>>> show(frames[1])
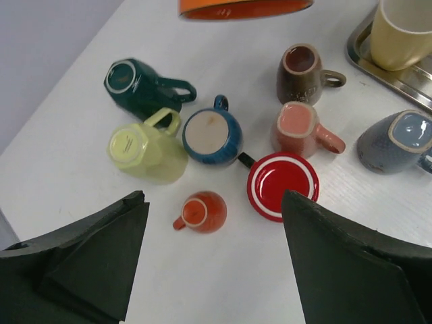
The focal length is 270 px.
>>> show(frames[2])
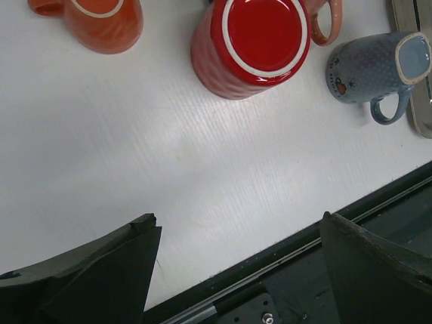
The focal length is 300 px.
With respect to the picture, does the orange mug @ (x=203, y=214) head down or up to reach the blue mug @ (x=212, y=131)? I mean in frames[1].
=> up
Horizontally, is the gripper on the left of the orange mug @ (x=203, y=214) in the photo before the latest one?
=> no
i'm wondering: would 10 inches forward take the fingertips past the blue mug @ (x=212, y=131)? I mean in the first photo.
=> yes
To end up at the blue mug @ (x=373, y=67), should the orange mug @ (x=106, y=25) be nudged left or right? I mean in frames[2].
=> right
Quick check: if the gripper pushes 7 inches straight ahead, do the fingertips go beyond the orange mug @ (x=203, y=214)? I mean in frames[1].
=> yes
